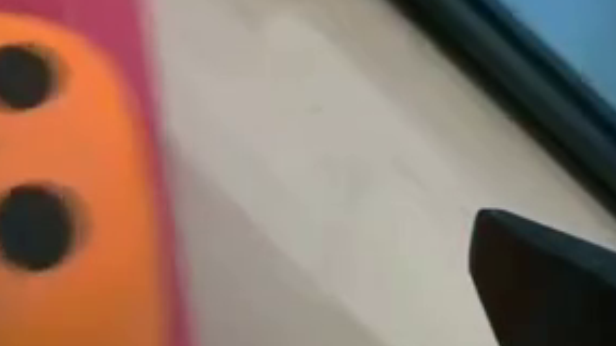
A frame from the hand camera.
Estimate depth: the surface at (411,219). Answer in cm. Reply in plain English. That's 26.0cm.
What's the z-distance of the surface at (72,61) from the camera (cm)? Reply in plain English. It's 13.9cm away.
Depth to the surface at (478,184), please. Answer in cm. Reply in plain English. I'd say 27.3cm.
Is the surface at (496,102) less than 40cm from the camera? True or false? true
Give me the range from the camera to the surface at (94,141). Answer in cm. Reply in plain English. It's about 13.4cm away.
Give me the range from the camera to the surface at (178,27). Answer in cm. Reply in plain English. Somewhere near 23.8cm.
